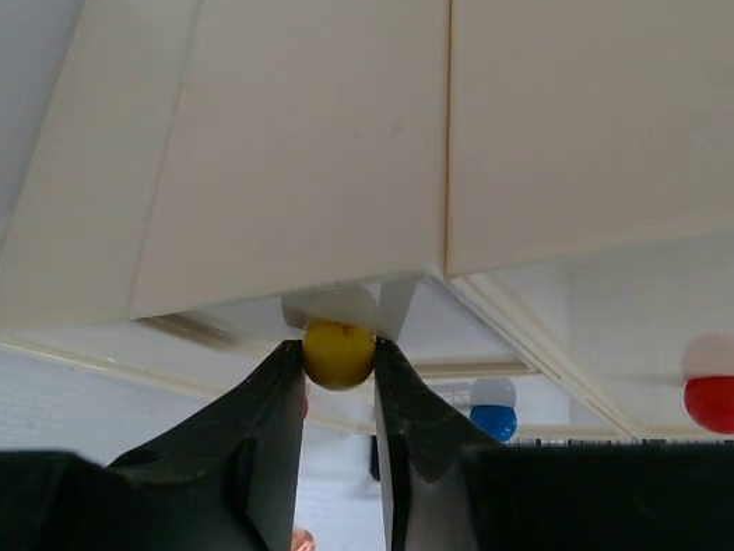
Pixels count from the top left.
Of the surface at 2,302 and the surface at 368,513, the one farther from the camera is the surface at 368,513.
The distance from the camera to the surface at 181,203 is 12.9 centimetres.
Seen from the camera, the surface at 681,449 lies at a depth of 3.3 centimetres.
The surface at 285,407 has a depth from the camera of 11.3 centimetres.
